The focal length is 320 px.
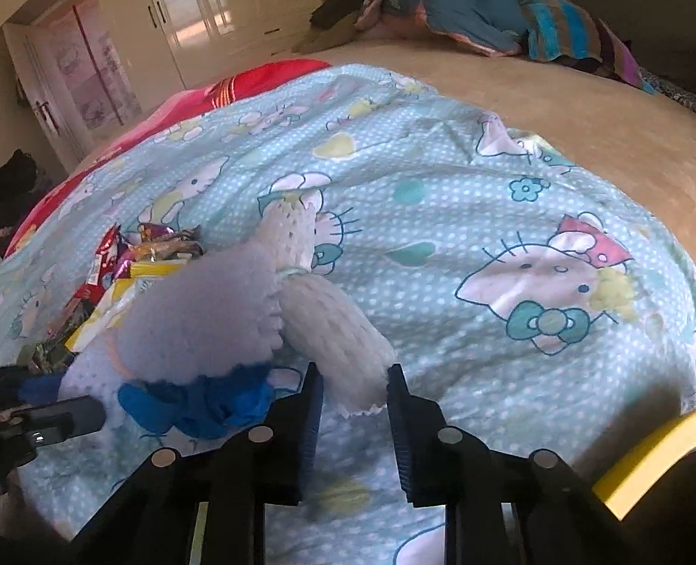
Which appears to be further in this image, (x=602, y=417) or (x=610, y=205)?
(x=610, y=205)

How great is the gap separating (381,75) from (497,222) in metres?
0.38

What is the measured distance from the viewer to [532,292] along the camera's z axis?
145 mm

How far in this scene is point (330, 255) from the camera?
0.20 m

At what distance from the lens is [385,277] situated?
0.580 ft

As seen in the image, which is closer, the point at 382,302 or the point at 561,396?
the point at 561,396

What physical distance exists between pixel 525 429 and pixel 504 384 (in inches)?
0.87

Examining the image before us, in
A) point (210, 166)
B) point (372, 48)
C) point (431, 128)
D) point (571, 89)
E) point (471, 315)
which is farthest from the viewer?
point (372, 48)

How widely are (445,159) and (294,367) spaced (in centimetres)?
19.4

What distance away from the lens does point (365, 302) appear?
17.0 cm

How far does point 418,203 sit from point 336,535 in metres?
0.19

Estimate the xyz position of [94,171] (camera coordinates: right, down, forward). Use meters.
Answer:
(-0.457, -0.206, 0.419)

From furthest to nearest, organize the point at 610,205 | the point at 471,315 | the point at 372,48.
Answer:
the point at 372,48
the point at 610,205
the point at 471,315

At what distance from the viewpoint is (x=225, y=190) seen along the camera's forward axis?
273 mm

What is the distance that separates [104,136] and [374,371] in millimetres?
3943

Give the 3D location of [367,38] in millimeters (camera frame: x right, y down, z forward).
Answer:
(82, -1121, 1160)

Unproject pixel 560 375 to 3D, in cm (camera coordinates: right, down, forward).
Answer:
(9.2, 3.9, 11.3)

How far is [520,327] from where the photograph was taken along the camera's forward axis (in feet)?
0.45

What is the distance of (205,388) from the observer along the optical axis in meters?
0.12

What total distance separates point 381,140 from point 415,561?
288 millimetres

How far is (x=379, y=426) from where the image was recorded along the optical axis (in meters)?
0.12

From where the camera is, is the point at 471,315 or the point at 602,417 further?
the point at 471,315

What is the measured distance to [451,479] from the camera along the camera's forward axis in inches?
2.37
